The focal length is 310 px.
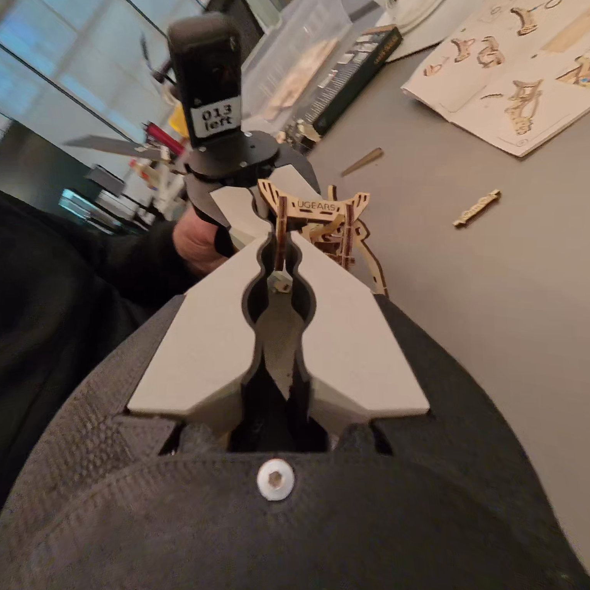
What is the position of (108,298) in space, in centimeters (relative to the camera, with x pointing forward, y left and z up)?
(32.3, 19.9, -0.1)

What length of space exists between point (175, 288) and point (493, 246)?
0.311 metres

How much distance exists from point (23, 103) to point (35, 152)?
164.4cm

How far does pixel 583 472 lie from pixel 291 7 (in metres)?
0.882

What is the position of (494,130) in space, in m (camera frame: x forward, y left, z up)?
(0.223, -0.146, 0.122)

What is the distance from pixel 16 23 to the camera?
3.349 m

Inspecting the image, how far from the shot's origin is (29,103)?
12.140 feet

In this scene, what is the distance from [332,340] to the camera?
81 millimetres

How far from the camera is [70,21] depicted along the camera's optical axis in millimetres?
3560

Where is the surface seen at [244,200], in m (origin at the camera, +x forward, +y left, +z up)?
(0.204, 0.034, 0.065)

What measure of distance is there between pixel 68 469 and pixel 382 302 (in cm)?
8.1

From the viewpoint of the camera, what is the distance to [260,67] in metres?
0.523

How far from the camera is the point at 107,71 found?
154.65 inches

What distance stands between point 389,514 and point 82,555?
0.043 m

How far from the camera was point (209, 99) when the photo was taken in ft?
0.675

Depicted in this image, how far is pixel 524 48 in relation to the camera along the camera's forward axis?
0.764ft

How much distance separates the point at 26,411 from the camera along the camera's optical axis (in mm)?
214

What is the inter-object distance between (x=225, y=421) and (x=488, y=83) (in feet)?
1.040
